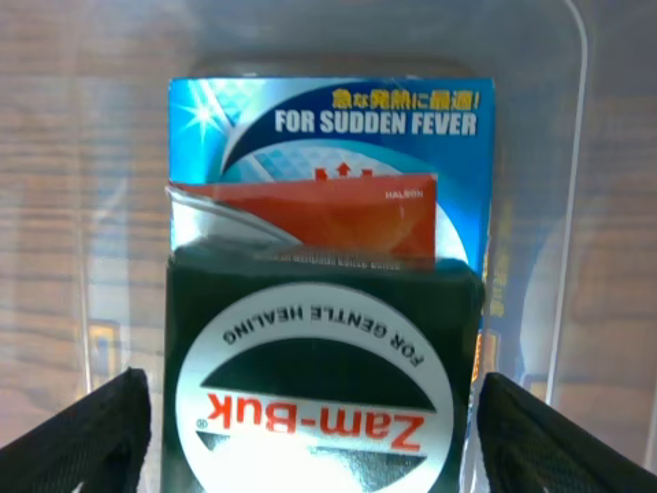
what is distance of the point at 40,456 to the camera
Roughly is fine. Around 6 cm
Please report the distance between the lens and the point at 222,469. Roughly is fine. Around 9 cm
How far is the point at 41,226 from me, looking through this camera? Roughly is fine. Around 18 cm
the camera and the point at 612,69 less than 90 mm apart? No
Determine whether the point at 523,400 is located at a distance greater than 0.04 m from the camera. Yes
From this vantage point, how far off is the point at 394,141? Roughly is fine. Around 14 cm
